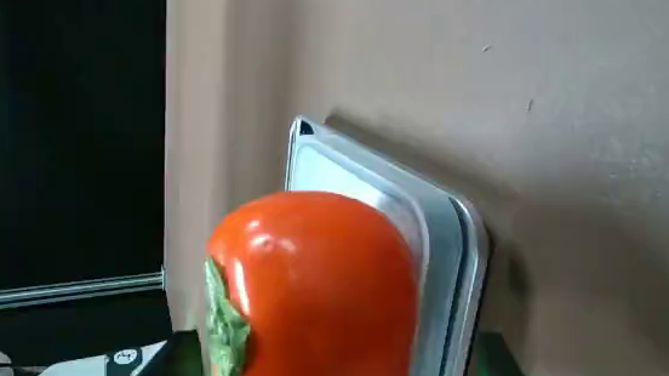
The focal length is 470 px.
<question>How far is the scale at (442, 229) beyond where the jaws currently end, along the gripper axis? Answer in inches. Tell me briefly.</question>
<answer>0.5 inches or so.</answer>
<question>Which way is the orange-red tomato at (315, 267) from the hand, and how far along each of the hand's axes? Answer in inches. Tell me briefly.</question>
<answer>Roughly 0.2 inches to the left, 1.2 inches up and 0.7 inches back.</answer>
<question>Looking at the image, is the scale at (442, 229) situated on the gripper's left or right? Tell me briefly.</question>
<answer>I'm going with right.</answer>
<question>Vertically, in the gripper's view, how far is the scale at (442, 229) from the jaws' center line? Answer in inches. Tell me briefly.</question>
<answer>Approximately 1.3 inches up.</answer>
